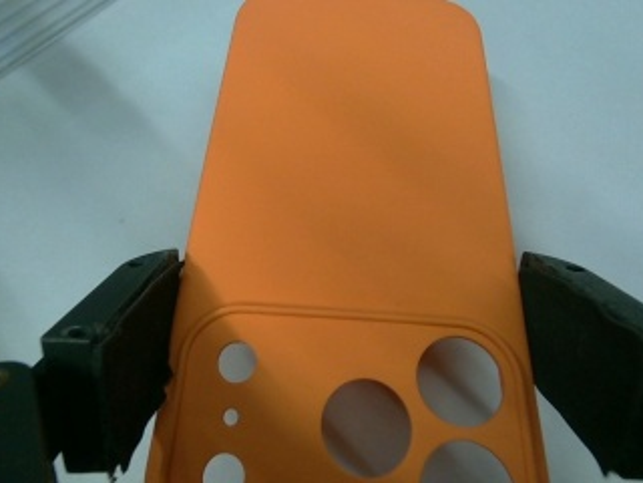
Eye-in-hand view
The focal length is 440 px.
1. Find the distance between the spot at (499, 214) and the spot at (33, 35). Answer in inches.
Approximately 8.5 inches
2. From the camera, how far is the spot at (366, 184) (inches)?
Approximately 3.6 inches
3. what is distance between the spot at (149, 111) and the spot at (282, 248)
Answer in inches.
Approximately 4.6 inches
4. depth from camera for the spot at (499, 214)
Answer in inches.
Approximately 3.5 inches
